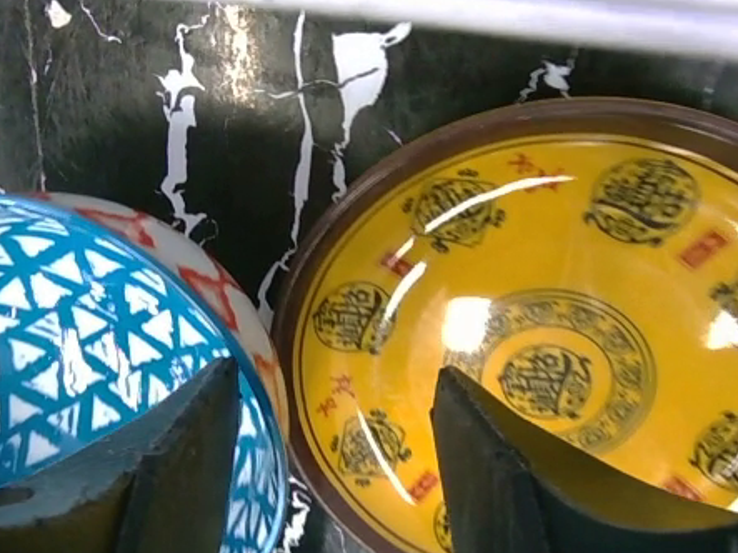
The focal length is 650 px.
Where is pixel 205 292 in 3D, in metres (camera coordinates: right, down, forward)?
(-0.036, 0.003, 0.140)

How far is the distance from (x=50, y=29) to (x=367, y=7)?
0.277 feet

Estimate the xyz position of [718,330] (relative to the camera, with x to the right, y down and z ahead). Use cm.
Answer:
(8.6, 1.3, 16.4)

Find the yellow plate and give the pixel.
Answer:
(582, 322)

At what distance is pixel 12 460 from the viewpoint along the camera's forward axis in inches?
7.23

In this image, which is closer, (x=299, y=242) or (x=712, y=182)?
(x=712, y=182)

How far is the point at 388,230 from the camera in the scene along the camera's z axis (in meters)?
0.163

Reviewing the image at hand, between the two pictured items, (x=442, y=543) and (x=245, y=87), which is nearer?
(x=245, y=87)

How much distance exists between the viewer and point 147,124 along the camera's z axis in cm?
17.3

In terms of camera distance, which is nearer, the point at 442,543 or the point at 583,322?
the point at 583,322

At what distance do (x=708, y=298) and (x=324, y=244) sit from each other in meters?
0.095

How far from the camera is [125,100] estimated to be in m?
0.172

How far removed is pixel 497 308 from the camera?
0.563ft

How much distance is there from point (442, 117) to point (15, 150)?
12.2cm

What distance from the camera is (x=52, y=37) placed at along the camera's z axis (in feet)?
0.553

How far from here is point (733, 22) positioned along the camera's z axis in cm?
14.2

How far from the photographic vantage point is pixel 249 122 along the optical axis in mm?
169

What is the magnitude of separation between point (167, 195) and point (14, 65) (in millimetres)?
54
